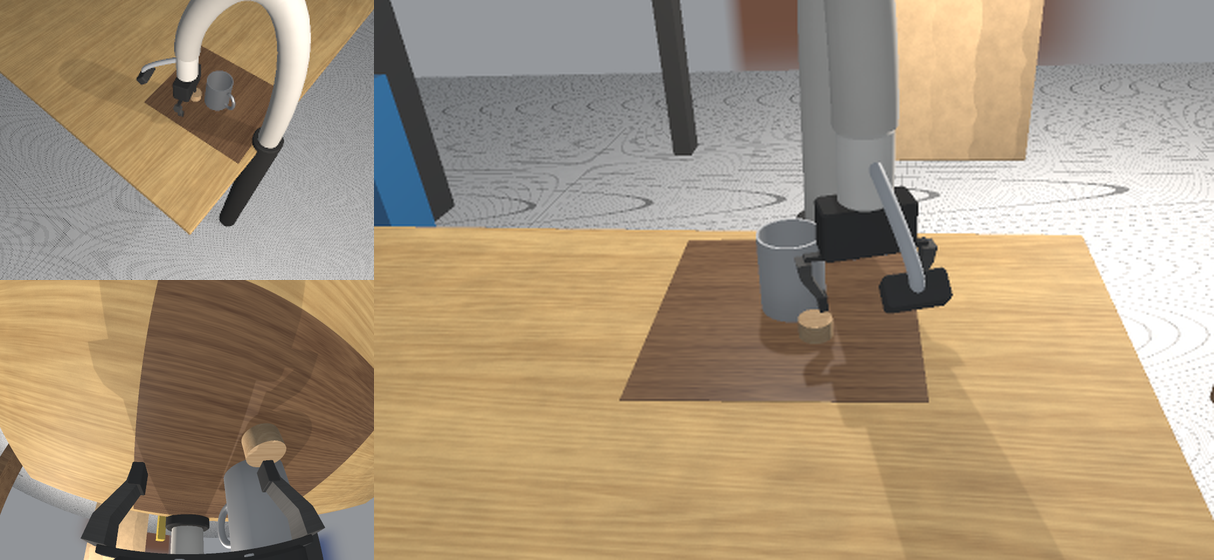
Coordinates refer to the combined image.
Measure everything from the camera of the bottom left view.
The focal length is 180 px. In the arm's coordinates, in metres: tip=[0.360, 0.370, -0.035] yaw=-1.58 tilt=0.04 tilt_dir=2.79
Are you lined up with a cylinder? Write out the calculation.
Cylinder: pixel (263, 444)
Going straight down, the gripper lands at: (202, 434)
Gap right in the picture ≈ 0.049 m
Gap up in the picture ≈ 0.009 m (measured in the arm's xy plane; from this camera angle, the point appears below the landing spot)
Picture right, in the arm's axes = (cos(yaw), sin(yaw)) = (cos(-1.58), sin(-1.58)) = (-0.009, -1.000)
Picture up, in the arm's axes = (-sin(yaw), cos(yaw)) = (1.000, -0.009)
Move = gap right × picture right + gap up × picture up = 0.049 × (-0.009, -1.000) + 0.009 × (1.000, -0.009) = (0.009, -0.049) m
Goal = tip + move = (0.360, 0.370) + (0.009, -0.049) = (0.369, 0.321) m
Length of the move = √(0.009² + (-0.049)²) = 0.050 m
Lined up (within 0.02 m)? 0.050 ≥ 0.02, so no
